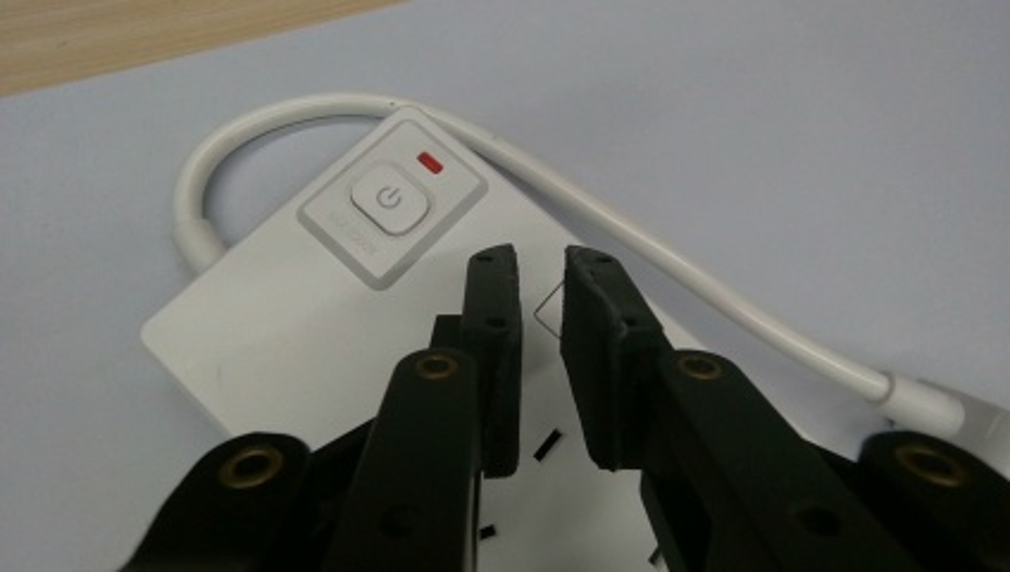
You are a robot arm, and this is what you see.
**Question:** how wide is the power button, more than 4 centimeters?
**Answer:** Nope.

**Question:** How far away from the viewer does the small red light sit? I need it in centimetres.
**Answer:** Approx. 12.7 centimeters.

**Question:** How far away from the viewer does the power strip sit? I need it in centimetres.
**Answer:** Approx. 11.2 centimeters.

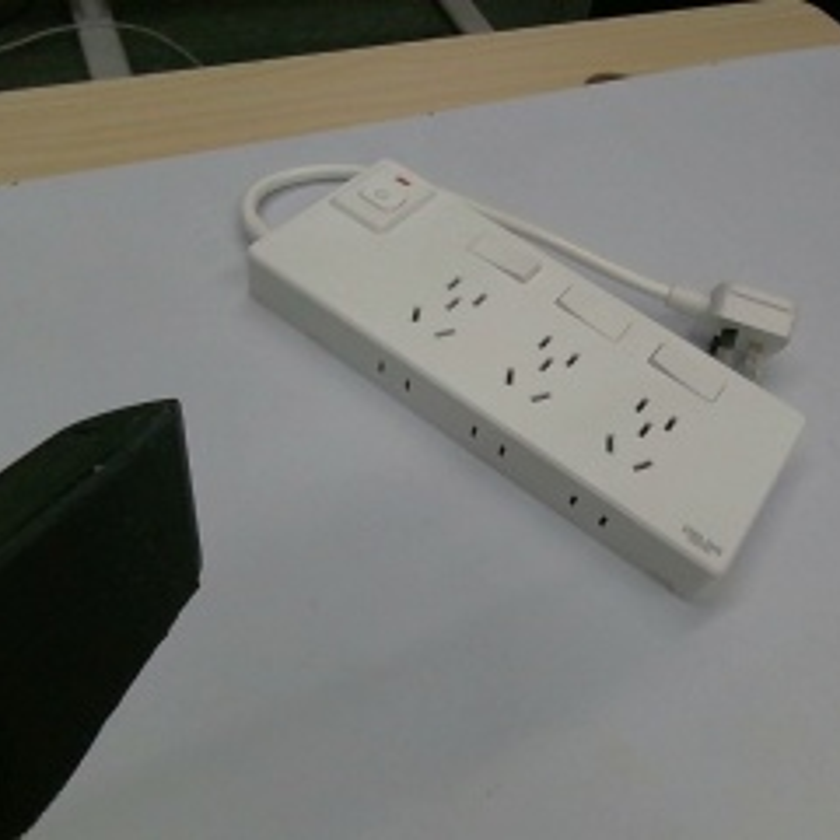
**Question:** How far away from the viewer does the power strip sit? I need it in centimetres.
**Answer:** Approx. 27.4 centimeters.

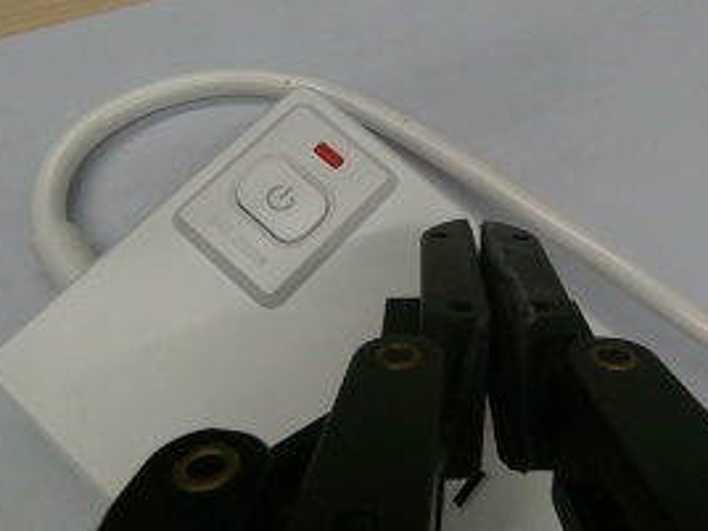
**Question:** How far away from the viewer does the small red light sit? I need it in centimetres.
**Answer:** Approx. 12.1 centimeters.

